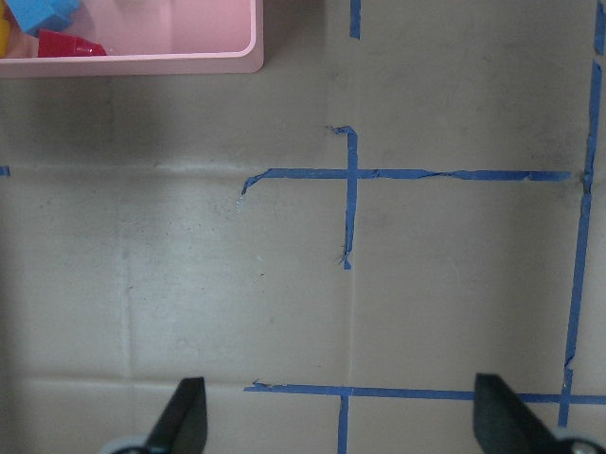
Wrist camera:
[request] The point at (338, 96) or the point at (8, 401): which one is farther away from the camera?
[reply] The point at (8, 401)
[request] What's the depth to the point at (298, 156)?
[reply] Approximately 46.0 centimeters
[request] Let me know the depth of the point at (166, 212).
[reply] Approximately 47.6 centimeters
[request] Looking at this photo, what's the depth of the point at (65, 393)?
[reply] Approximately 51.2 centimeters
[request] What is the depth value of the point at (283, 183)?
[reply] Approximately 46.4 centimeters
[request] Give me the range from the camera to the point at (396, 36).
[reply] Approximately 43.8 centimeters
